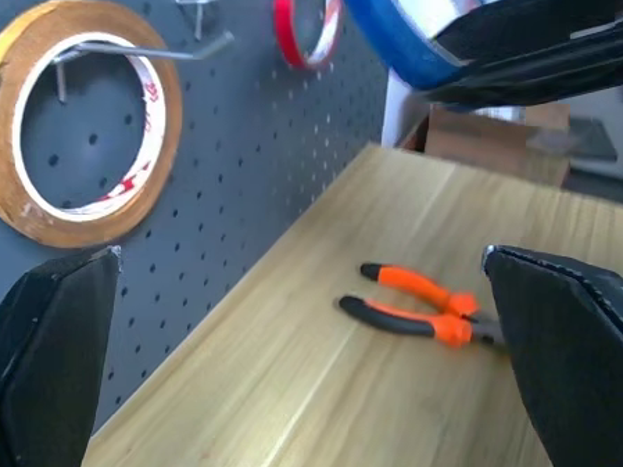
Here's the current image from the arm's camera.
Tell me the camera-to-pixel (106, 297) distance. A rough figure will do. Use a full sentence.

The depth of pixel (106, 297) is 0.10 meters.

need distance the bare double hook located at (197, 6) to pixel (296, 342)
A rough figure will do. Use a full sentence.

The bare double hook located at (197, 6) and pixel (296, 342) are 0.23 meters apart.

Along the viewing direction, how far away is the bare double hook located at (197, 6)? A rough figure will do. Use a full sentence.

The distance from the camera to the bare double hook located at (197, 6) is 0.28 meters.

